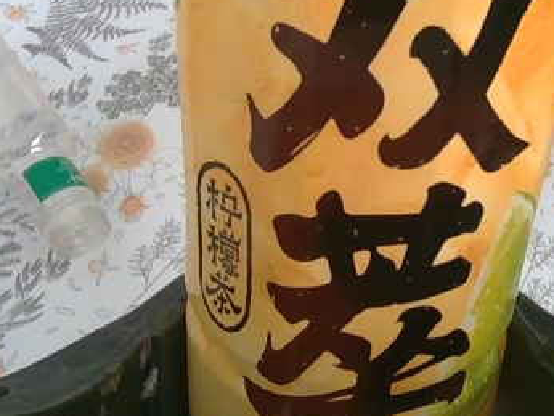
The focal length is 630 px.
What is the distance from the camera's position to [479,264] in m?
0.089

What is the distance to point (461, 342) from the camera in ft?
0.310

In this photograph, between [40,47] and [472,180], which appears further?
[40,47]

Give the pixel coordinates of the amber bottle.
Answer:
(378, 180)

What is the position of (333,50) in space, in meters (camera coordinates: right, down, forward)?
(0.007, -0.019, 0.075)

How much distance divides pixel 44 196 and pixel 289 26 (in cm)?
36.5

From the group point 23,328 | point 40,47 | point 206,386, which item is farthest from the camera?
point 40,47

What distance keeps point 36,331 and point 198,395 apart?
0.345 metres

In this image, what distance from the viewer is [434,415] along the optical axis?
98 millimetres

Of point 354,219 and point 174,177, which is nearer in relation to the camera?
point 354,219

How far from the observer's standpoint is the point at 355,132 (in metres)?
0.078

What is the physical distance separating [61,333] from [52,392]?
36.6 cm

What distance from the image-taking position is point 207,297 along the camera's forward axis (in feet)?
0.326

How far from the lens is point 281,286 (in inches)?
3.52

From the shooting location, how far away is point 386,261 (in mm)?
85

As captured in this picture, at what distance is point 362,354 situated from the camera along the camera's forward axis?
0.092 m

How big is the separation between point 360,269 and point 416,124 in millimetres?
21

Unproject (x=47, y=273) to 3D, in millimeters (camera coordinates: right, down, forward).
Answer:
(-154, 44, 441)
